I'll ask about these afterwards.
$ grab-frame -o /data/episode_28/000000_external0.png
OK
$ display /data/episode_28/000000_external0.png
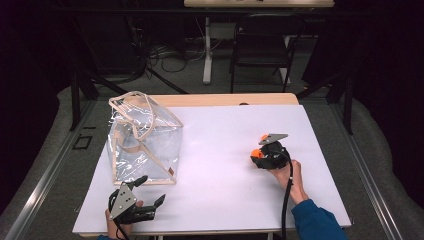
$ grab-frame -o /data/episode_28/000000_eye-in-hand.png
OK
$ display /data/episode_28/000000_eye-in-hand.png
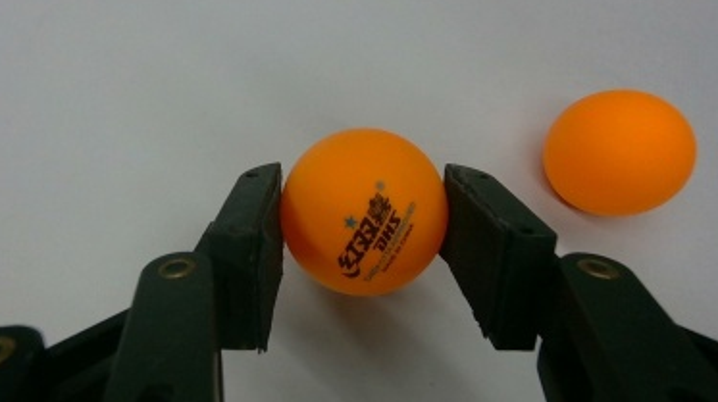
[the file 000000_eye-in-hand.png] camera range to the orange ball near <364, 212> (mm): 72
